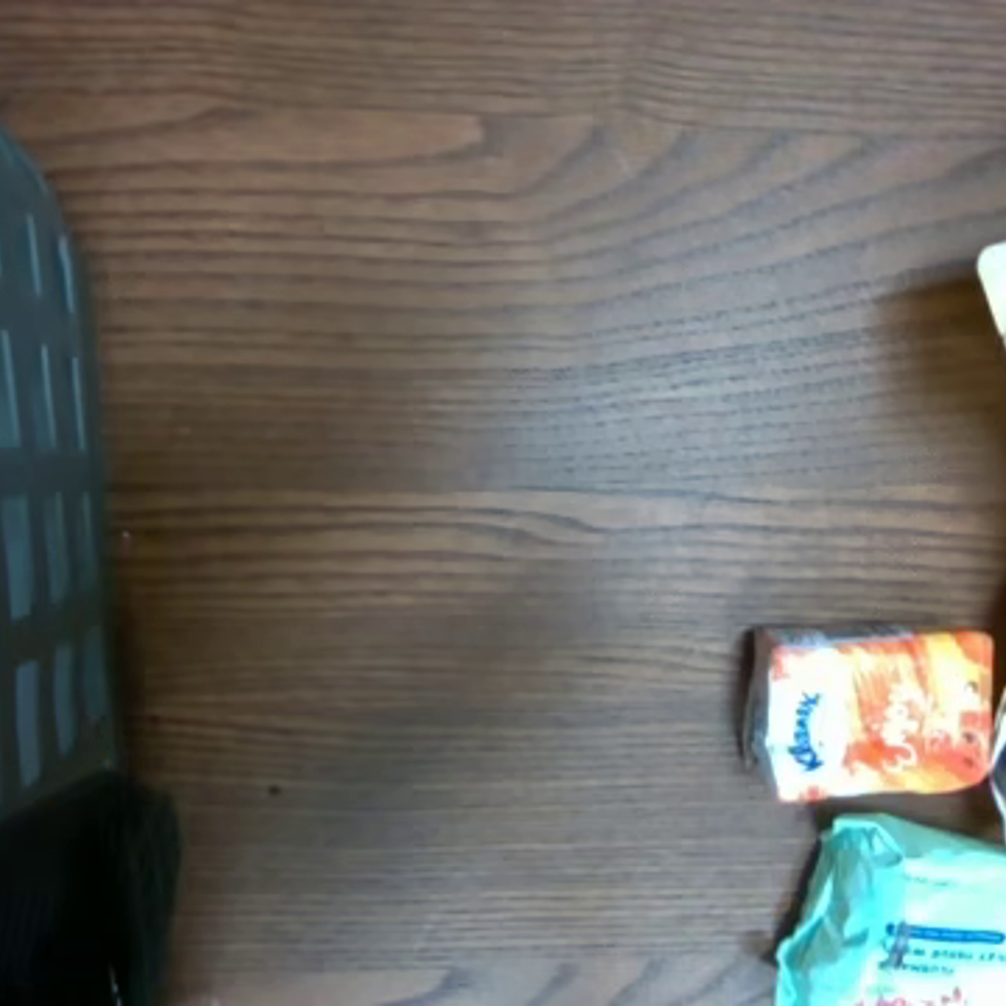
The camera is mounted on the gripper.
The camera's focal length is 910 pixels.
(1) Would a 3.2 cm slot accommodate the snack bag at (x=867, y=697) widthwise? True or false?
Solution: False
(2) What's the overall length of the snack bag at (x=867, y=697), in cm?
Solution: 7.9 cm
